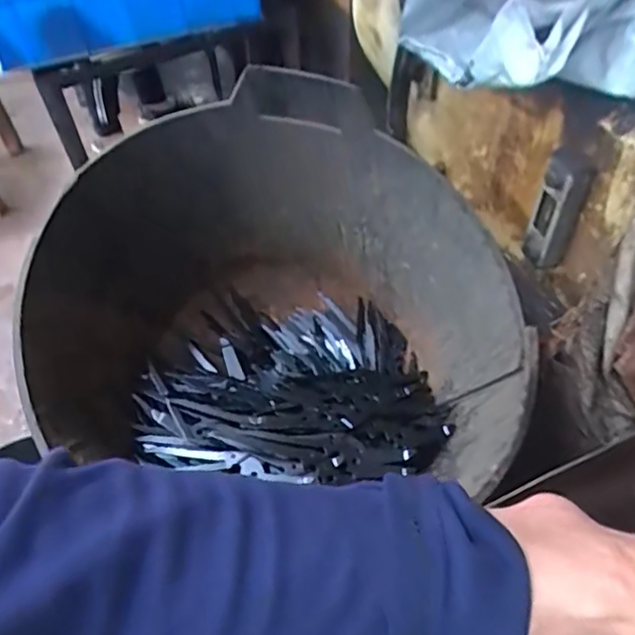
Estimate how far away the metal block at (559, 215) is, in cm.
50.1
